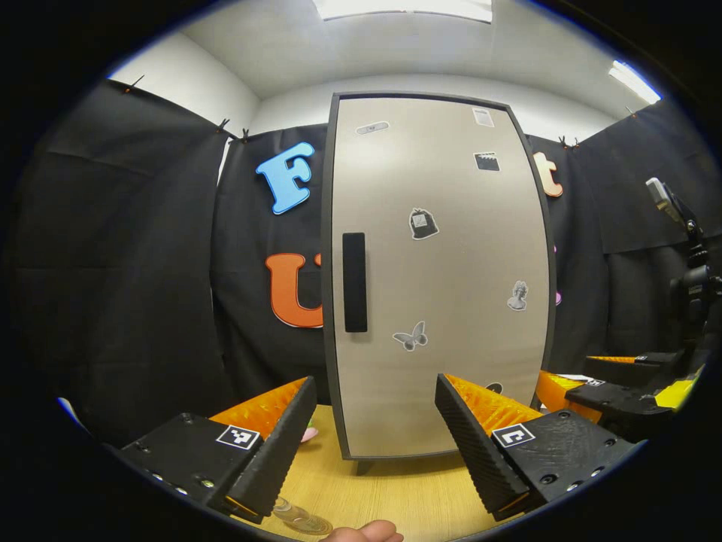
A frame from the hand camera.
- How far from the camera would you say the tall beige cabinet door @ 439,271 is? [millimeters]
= 313
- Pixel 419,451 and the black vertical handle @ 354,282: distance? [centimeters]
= 36.1
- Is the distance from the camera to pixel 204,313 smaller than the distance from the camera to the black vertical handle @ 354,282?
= No
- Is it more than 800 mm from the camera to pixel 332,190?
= No
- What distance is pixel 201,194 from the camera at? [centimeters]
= 75.1
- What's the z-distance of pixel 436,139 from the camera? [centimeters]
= 32.4
